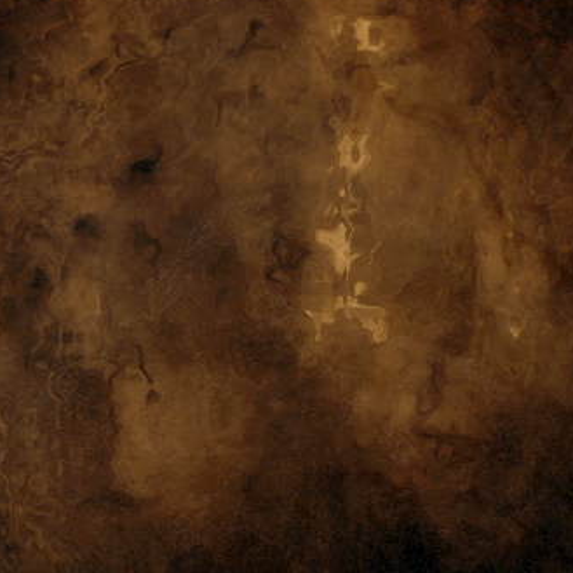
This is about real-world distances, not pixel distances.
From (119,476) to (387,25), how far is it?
3.23 metres

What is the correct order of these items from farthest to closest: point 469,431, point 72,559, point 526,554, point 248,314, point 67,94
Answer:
point 67,94 → point 248,314 → point 72,559 → point 469,431 → point 526,554

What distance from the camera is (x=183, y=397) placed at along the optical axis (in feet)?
12.7

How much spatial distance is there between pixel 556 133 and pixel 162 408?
2.98 metres

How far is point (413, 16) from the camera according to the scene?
3261mm

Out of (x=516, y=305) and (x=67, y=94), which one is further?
(x=67, y=94)

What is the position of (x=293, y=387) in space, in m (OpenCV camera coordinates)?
(0.06, 0.66, 3.64)

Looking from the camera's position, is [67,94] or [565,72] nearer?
[565,72]

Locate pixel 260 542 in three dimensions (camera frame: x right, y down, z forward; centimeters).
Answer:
(-12, 134, 293)

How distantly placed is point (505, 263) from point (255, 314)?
186 centimetres

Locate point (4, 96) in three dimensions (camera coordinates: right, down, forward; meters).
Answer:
(-1.99, -1.36, 4.32)

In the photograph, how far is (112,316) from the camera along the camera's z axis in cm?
491

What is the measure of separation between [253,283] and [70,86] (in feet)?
6.66

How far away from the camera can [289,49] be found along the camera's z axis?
4703 mm

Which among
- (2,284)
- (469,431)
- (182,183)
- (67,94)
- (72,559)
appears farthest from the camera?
(182,183)

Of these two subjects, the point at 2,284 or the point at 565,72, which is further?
the point at 2,284

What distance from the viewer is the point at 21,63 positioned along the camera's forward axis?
4345 mm

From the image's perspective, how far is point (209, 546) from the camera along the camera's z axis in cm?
300

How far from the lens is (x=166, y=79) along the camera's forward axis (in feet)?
16.7

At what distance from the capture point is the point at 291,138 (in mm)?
5267

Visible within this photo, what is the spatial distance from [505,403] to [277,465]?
1376 millimetres

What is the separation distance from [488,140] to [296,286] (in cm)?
179

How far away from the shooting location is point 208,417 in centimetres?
370
